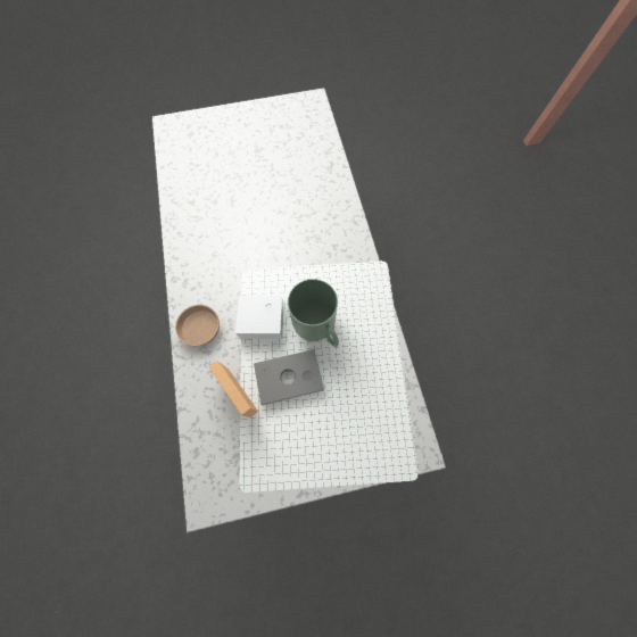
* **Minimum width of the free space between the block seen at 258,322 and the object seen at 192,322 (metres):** 0.04
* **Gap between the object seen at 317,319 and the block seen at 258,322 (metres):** 0.02
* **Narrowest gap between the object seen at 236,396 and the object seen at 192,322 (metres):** 0.07
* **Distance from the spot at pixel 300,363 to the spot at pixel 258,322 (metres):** 0.13
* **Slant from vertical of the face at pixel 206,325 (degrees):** 90
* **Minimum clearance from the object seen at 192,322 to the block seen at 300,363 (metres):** 0.11
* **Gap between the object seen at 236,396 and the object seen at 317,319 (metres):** 0.16
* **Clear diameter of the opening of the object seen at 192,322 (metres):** 0.09
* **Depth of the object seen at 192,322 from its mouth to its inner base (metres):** 0.02
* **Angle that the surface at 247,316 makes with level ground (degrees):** 0
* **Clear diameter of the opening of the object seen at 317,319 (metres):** 0.10
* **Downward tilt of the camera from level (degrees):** 71
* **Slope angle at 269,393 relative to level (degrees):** 0
